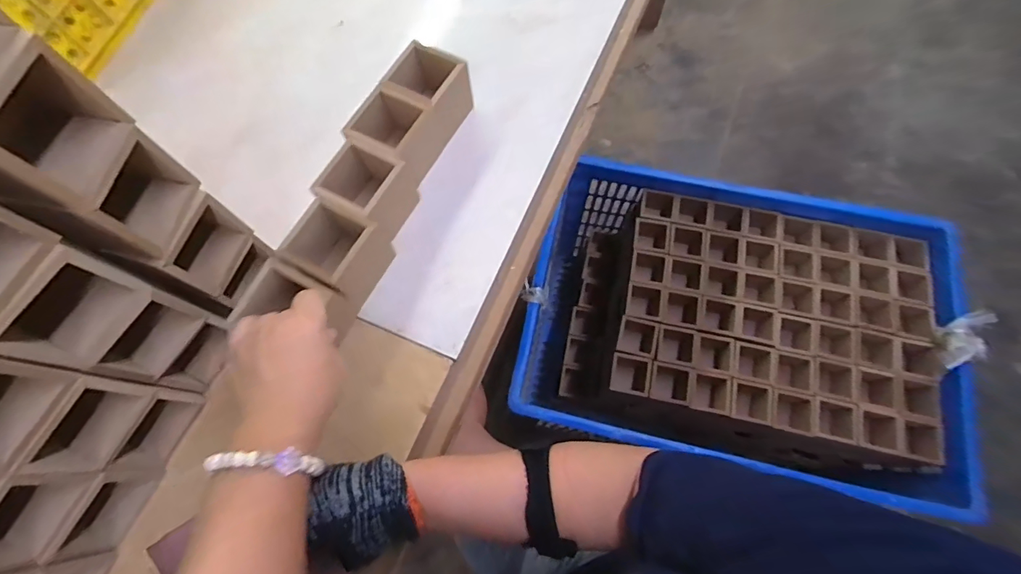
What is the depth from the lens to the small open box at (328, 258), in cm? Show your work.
Edge pixels: (296, 224), (383, 274)
True size parallel to the image plane: about 8.8 cm
Size in the image = sqrt((383 - 296)^2 + (274 - 224)^2) = 100 px
Focal length: about 460 px
Depth = focal length * true size / size in the image = 460 * 8.8 / 100 = 40.5 cm
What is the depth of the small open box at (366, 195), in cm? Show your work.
Edge pixels: (329, 163), (413, 209)
True size parallel to the image plane: about 8.8 cm
Size in the image = sqrt((413 - 329)^2 + (209 - 163)^2) = 96 px
Depth = focal length * true size / size in the image = 460 * 8.8 / 96 = 42.2 cm
